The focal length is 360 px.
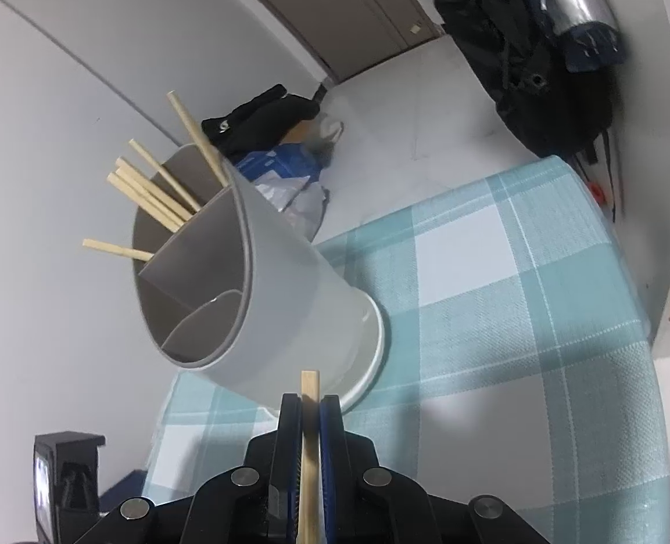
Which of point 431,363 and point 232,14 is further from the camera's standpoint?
point 232,14

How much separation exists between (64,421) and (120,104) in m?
1.132

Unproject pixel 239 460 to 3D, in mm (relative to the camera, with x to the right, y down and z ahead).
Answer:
(-77, 151, 253)

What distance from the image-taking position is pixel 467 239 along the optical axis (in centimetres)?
25.6

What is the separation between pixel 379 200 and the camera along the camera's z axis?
1134mm

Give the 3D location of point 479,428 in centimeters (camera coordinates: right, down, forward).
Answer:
(7.9, 8.1, 16.7)

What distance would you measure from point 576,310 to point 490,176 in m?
0.149

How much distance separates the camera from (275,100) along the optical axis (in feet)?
4.684

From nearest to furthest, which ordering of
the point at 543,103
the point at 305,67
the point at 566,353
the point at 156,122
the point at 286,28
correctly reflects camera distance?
the point at 566,353 → the point at 543,103 → the point at 156,122 → the point at 286,28 → the point at 305,67

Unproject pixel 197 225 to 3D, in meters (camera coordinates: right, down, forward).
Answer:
(-0.078, -0.028, 0.194)

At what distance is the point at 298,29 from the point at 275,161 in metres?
1.456

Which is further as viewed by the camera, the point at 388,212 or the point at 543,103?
the point at 388,212

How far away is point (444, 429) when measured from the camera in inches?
7.03

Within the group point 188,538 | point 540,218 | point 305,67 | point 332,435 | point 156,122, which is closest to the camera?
point 188,538

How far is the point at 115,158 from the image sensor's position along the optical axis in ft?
3.428

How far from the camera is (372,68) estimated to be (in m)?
2.165

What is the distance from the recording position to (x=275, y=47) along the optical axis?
6.623 ft

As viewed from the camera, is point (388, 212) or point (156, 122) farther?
point (156, 122)

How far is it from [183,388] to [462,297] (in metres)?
0.312

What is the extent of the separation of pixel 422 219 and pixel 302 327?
0.166 m

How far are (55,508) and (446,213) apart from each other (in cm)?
33.2

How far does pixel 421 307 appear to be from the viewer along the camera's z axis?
24.5 cm

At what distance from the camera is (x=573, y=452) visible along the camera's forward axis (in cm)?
12.7
